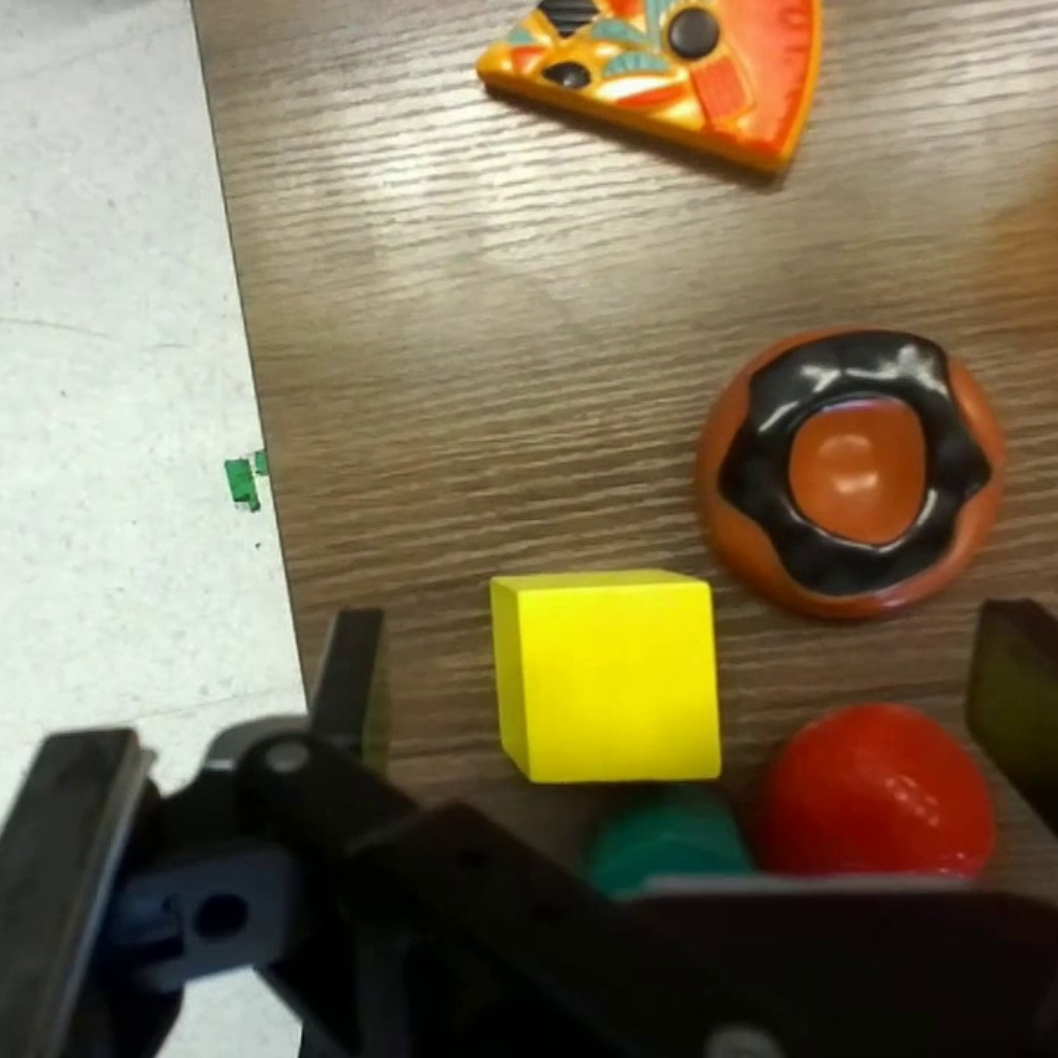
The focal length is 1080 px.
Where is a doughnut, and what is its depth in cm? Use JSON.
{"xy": [961, 441], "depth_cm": 20.8}
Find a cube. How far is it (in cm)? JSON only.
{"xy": [616, 691], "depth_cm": 21.8}
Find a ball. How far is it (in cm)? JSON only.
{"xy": [880, 795], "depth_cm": 20.5}
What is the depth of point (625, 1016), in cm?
7.1
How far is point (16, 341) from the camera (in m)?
1.007
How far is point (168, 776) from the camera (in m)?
1.005
